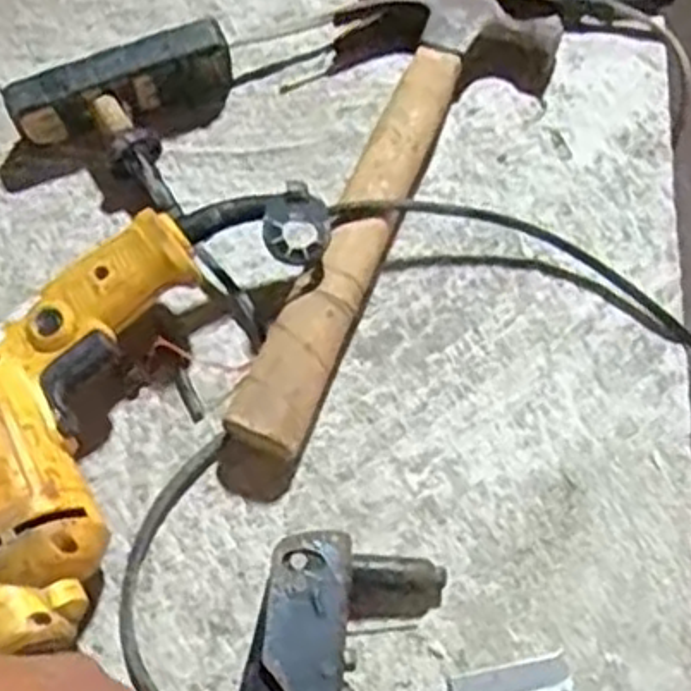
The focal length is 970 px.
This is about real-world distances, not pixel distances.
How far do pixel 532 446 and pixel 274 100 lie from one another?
0.27 meters

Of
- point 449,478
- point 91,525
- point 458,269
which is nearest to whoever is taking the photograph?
point 91,525

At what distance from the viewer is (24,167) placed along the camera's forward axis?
1.934ft

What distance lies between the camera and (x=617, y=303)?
1.773 feet

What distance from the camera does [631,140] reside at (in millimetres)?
584

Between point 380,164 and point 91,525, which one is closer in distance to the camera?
point 91,525

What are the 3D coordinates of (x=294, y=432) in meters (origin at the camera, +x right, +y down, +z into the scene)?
(-0.025, 0.043, 0.481)

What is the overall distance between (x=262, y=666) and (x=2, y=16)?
0.46 m

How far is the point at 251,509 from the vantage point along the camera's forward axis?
498 millimetres

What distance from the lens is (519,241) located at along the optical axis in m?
0.55

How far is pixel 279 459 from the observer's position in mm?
501

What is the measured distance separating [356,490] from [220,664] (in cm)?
11.0

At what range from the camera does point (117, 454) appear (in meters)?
0.51

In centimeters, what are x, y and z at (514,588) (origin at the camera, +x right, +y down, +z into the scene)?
(8.4, 12.1, 47.7)

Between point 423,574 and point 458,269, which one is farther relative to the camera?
point 458,269

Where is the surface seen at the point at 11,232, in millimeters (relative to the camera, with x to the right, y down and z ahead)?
(-196, -66, 569)

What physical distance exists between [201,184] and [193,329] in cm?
9.2

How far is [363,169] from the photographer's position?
21.63 inches

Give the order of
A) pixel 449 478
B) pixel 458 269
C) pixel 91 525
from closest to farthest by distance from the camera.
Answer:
pixel 91 525, pixel 449 478, pixel 458 269

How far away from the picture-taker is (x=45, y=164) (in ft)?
1.93

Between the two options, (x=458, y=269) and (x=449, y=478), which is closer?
(x=449, y=478)

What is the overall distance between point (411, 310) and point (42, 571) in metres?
0.24

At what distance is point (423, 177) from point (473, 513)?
204 millimetres
